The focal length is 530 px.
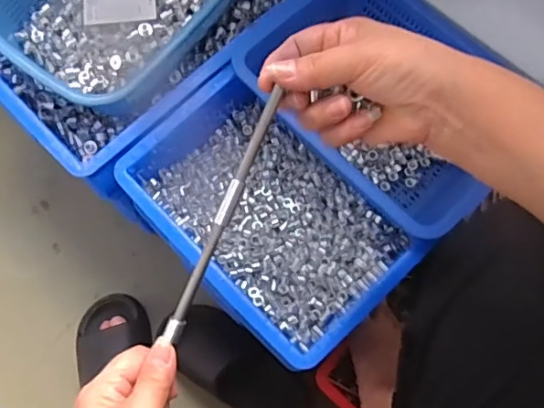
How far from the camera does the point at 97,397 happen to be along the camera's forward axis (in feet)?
1.15

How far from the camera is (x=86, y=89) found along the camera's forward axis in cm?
64.3

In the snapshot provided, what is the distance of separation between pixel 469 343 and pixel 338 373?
1.231 feet

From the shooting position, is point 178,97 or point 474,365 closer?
point 474,365

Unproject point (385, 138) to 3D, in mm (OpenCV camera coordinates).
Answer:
(77, -44, 364)

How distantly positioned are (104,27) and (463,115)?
1.663 ft

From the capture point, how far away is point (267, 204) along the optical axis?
0.67 metres

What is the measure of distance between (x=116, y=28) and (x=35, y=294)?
460 mm

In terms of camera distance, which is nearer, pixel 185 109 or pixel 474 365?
pixel 474 365

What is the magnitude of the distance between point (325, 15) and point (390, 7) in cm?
8.2

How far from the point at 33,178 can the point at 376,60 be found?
0.76 metres

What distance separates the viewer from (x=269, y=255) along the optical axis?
24.99 inches

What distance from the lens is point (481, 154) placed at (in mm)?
336

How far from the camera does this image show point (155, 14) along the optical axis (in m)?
0.66

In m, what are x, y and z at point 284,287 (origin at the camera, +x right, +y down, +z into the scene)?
(0.015, 0.097, 0.620)

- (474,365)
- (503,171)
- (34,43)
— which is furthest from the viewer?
(34,43)

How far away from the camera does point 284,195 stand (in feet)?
2.23

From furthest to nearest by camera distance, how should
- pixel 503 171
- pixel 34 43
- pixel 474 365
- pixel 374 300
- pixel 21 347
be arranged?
pixel 21 347
pixel 34 43
pixel 374 300
pixel 474 365
pixel 503 171

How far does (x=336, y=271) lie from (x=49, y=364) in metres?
0.50

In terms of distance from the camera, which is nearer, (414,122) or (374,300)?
(414,122)

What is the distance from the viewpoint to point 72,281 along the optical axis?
877 millimetres

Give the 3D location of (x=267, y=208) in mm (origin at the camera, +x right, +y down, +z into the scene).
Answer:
(-6, 5, 672)

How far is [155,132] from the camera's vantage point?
1.973 feet
